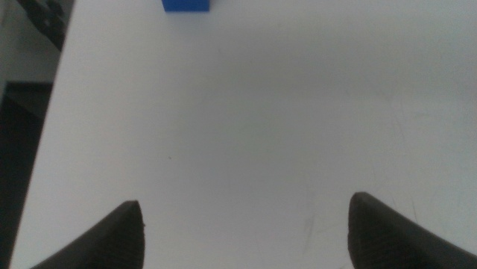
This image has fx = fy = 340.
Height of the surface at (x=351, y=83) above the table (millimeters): 0
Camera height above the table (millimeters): 306
